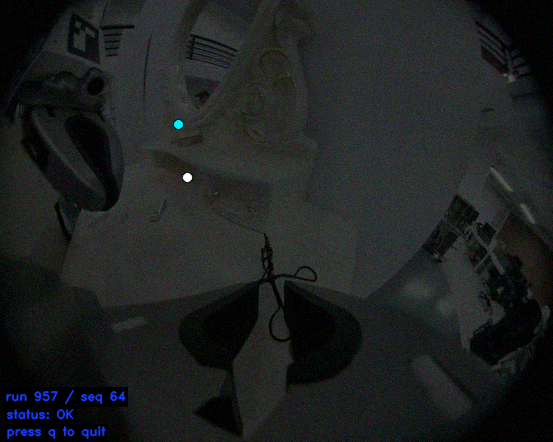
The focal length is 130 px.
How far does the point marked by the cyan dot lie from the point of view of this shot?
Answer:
36.9 centimeters
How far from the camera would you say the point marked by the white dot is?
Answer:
33.5 centimeters
